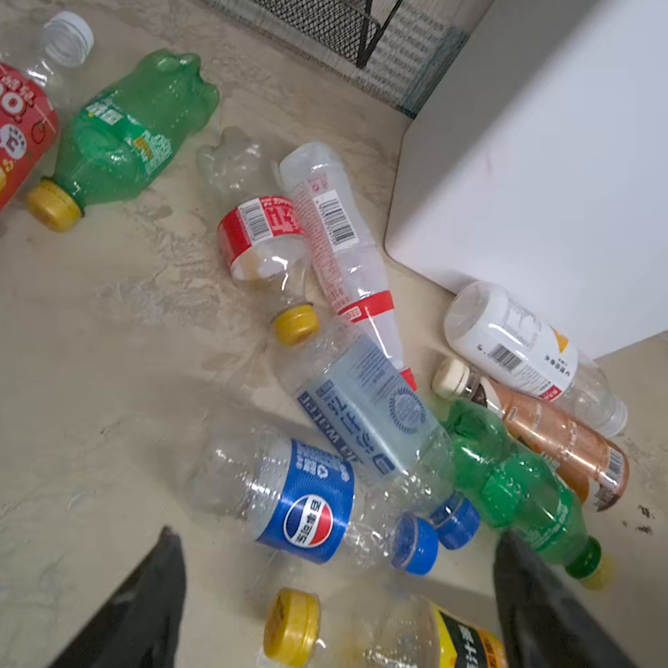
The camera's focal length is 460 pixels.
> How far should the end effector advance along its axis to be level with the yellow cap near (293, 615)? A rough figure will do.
The yellow cap near (293, 615): 3 in.
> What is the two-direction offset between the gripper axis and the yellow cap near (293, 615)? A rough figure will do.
Move 1 in left and 6 in down.
